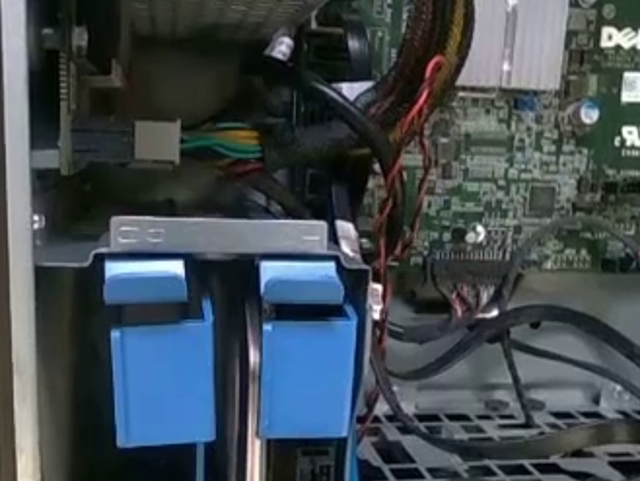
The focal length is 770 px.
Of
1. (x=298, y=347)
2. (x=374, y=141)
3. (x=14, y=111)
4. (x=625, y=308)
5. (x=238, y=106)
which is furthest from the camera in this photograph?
(x=625, y=308)

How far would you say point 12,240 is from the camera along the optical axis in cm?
13.7

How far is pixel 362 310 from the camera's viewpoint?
166mm

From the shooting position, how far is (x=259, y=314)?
0.161 metres

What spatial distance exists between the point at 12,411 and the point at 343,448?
7.2 centimetres

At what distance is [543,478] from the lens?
0.273 m

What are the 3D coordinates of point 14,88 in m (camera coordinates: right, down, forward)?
(-0.053, -0.026, 0.133)

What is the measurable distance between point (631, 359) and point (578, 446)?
0.070m

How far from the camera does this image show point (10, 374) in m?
0.139

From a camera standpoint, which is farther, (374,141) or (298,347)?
(374,141)

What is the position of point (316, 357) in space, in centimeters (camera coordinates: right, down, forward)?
(-0.1, 2.5, 16.2)

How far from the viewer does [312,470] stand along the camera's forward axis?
0.558 ft

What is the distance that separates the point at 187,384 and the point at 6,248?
4.6cm

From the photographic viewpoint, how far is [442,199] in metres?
0.308

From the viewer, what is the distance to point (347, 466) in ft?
0.569

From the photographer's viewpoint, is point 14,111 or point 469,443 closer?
point 14,111

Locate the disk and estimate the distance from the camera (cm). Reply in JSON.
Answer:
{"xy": [296, 478], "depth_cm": 17.0}

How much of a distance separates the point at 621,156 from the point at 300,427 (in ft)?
0.709
